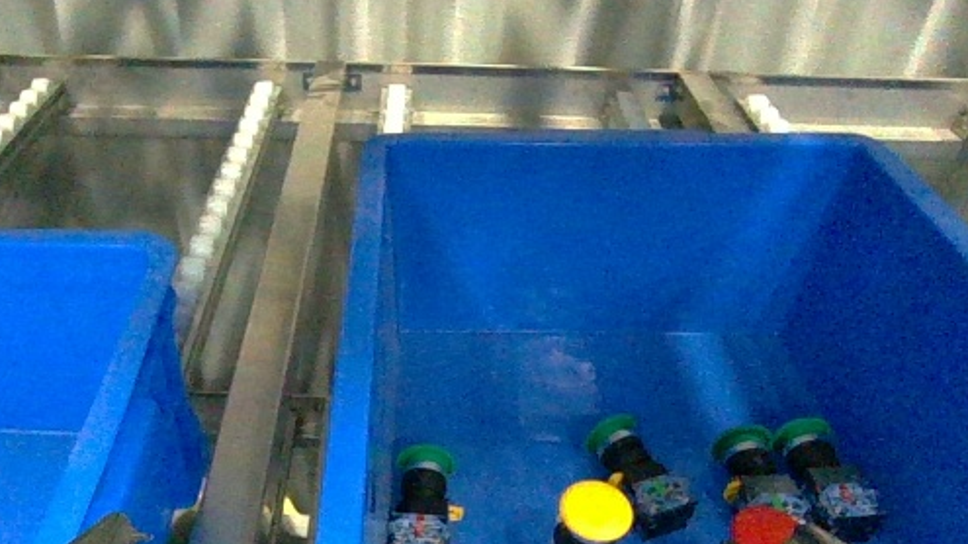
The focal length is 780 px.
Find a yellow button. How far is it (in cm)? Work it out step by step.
Location: (593, 513)
Edges: (570, 486), (621, 537)
Size in pixels = sqrt((621 - 570)^2 + (537 - 486)^2) = 72 px
Actual size: about 3.8 cm
Distance from the camera = focal length * actual size / size in pixels = 780 * 3.8 / 72 = 41.2 cm
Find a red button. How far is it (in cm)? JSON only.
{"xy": [763, 539], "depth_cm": 39.7}
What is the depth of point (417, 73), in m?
0.968
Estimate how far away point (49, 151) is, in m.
0.963
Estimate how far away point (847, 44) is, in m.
0.958
